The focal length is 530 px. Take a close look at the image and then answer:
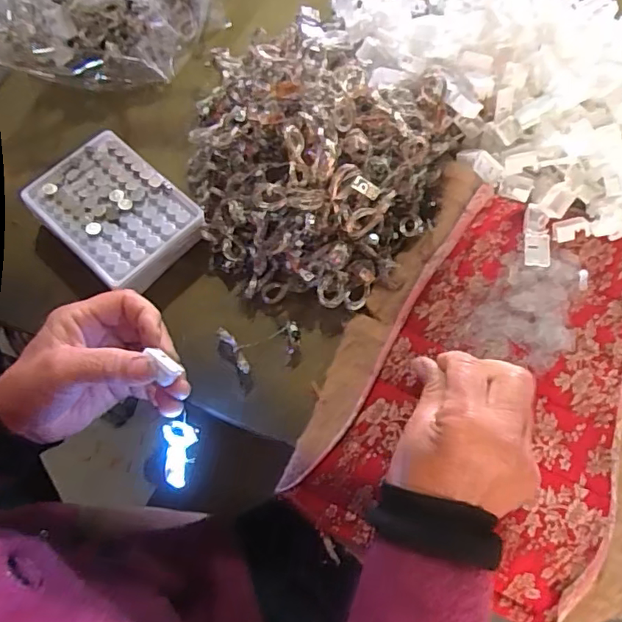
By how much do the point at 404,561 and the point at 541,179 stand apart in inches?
13.10

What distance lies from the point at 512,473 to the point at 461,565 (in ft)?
0.196

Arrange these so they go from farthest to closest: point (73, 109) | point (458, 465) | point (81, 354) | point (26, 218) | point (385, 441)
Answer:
point (73, 109), point (26, 218), point (385, 441), point (81, 354), point (458, 465)

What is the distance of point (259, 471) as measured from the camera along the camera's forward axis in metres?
1.070

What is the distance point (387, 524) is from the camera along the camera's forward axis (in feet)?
1.039

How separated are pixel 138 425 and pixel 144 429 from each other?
1.5 cm

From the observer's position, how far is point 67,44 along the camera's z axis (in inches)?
18.96

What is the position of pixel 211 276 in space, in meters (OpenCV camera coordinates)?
(-0.085, -0.029, 0.454)

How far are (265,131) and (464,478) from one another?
30.5cm

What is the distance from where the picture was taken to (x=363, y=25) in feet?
1.624

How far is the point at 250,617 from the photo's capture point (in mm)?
465

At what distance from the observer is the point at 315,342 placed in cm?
42.7

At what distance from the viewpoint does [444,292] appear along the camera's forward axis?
435 mm

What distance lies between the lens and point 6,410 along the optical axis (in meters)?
0.354

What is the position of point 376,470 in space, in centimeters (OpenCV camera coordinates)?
(4.8, 11.6, 38.5)

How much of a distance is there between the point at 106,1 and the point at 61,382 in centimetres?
35.8

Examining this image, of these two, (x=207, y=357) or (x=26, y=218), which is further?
(x=26, y=218)

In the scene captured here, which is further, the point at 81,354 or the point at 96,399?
the point at 96,399

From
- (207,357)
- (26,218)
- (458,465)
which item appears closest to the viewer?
(458,465)

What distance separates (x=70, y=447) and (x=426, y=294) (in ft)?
2.926

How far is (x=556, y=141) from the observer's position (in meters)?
0.428

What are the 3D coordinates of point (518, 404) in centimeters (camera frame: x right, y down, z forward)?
(12.6, 5.7, 32.2)

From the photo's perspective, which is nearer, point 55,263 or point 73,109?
point 55,263
